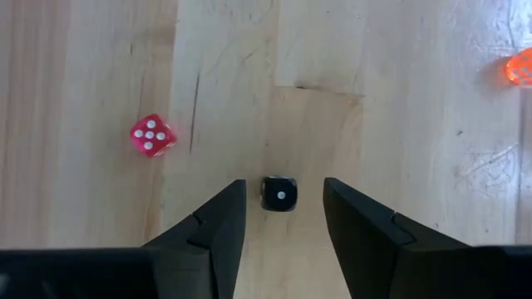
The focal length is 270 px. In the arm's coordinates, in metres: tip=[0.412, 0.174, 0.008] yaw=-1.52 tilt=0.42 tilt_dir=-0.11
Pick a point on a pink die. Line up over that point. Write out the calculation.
Pink die: pixel (154, 138)
Where the gripper would land: (289, 194)
Error right in the image ≈ -0.054 m
Error up in the image ≈ 0.023 m
Image right, in the arm's axes = (cos(yaw), sin(yaw)) = (cos(-1.52), sin(-1.52)) = (0.051, -0.999)
Image up, in the arm's axes = (-sin(yaw), cos(yaw)) = (0.999, 0.051)
Move = error right × image right + error up × image up = -0.054 × (0.051, -0.999) + 0.023 × (0.999, 0.051) = (0.020, 0.055) m
New position = tip + move = (0.412, 0.174) + (0.020, 0.055) = (0.432, 0.229) m
Distance to move = √(0.020² + 0.055²) = 0.059 m
Lined up before moving (within 0.02 m)? 0.059 ≥ 0.02, so no
